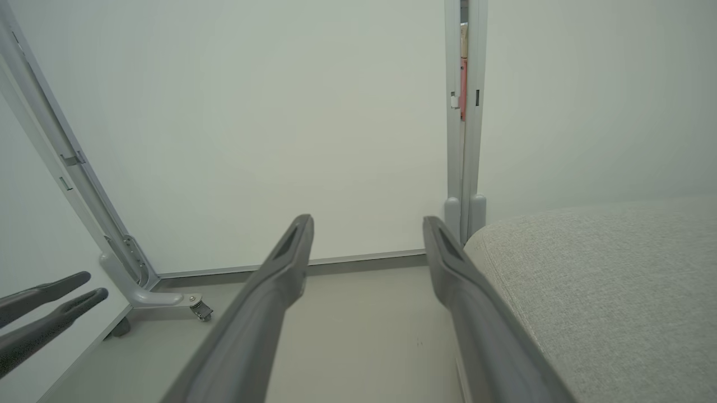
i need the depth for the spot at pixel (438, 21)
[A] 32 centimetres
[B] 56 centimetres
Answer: B
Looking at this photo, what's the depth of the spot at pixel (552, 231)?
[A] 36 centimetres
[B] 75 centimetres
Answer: A
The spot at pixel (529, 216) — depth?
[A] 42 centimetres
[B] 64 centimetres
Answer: A
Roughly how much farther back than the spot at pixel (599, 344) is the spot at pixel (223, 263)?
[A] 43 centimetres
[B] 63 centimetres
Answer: B
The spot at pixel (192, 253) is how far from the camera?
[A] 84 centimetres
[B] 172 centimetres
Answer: A
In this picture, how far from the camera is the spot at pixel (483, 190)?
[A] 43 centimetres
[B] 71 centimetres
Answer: B
